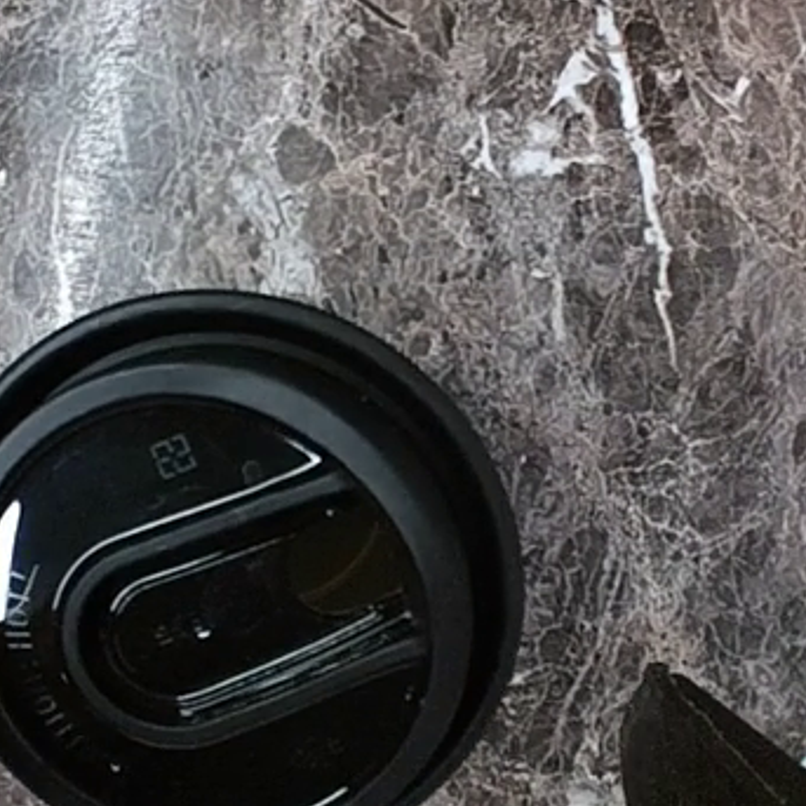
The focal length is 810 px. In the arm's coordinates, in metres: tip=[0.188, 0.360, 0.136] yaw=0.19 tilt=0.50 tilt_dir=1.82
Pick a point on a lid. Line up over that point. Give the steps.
Lid: pixel (226, 583)
Spot straight below the gripper: (293, 725)
Offset right in the image ≈ -0.008 m
Offset up in the image ≈ 0.020 m
Image right, in the arm's axes = (cos(yaw), sin(yaw)) = (cos(0.19), sin(0.19)) = (0.982, 0.189)
Image up, in the arm's axes = (-sin(yaw), cos(yaw)) = (-0.189, 0.982)
Move = offset right × image right + offset up × image up = -0.008 × (0.982, 0.189) + 0.020 × (-0.189, 0.982) = (-0.012, 0.018) m
Goal = tip + move = (0.188, 0.360) + (-0.012, 0.018) = (0.176, 0.378) m
Distance to move = √((-0.012)² + 0.018²) = 0.022 m
Lined up already (within 0.02 m)? 0.022 ≥ 0.02, so no
